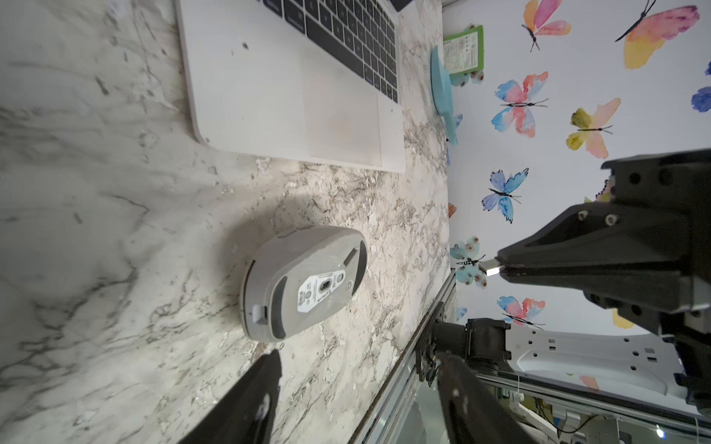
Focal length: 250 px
- Can you measure point (242, 24) to point (427, 60), in centimetres?
- Approximately 49.4 cm
- Distance of point (596, 266) from the lens, in centimetres?
- Approximately 12.5 cm
- Distance from camera to point (594, 91) minus distance to point (242, 24): what is it, in centimetres?
- Approximately 42.9 cm
- Estimate the distance from the camera to point (648, 406). Use centimetres.
- Approximately 60.0 cm
